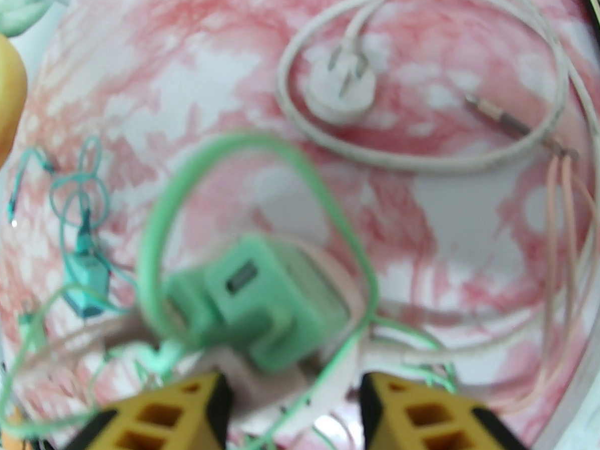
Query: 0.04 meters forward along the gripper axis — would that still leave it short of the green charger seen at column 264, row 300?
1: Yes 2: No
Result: 2
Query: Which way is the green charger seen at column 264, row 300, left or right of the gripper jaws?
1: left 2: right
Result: 1
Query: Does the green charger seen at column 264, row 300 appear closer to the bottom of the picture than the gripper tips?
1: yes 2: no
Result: 2
